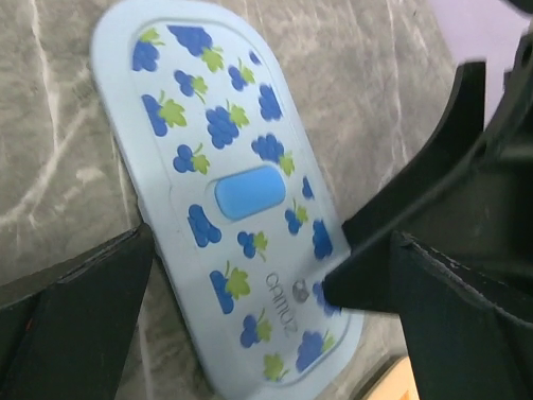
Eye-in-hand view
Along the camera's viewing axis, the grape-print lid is 180 mm out.
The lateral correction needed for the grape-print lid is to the left.
